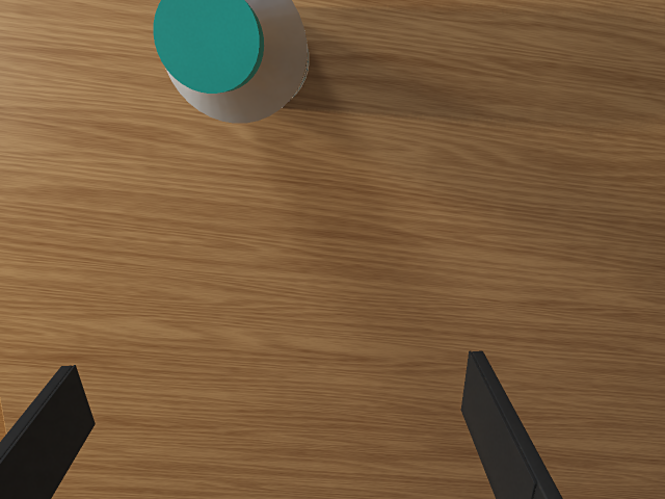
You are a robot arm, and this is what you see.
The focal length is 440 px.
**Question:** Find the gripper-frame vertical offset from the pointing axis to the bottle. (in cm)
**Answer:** up 8.5 cm

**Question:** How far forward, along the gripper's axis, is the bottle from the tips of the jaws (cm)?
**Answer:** roughly 4.5 cm

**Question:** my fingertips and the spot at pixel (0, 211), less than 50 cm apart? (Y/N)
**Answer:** Y

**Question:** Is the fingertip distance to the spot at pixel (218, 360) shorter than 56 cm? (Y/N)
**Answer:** Y

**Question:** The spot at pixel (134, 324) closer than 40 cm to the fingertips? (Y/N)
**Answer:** Y

